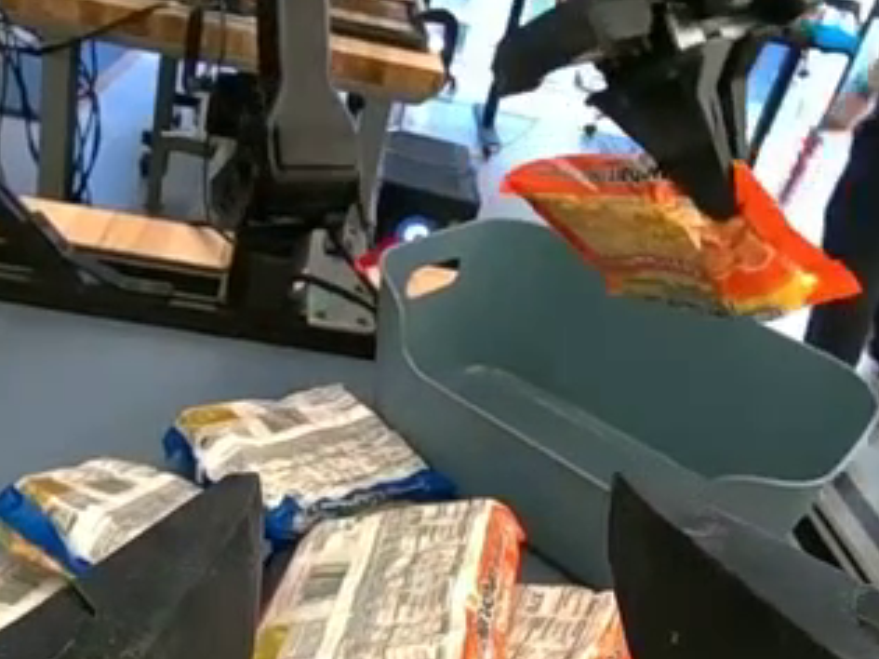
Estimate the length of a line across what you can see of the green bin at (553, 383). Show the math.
Physical size ≈ 24.3 cm
Edge pixels: (380, 323), (803, 511)
Size in pixels = sqrt((803 - 380)^2 + (511 - 323)^2) = 463 px
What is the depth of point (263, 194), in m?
0.601
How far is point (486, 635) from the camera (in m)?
0.359
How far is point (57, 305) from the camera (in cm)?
64.4
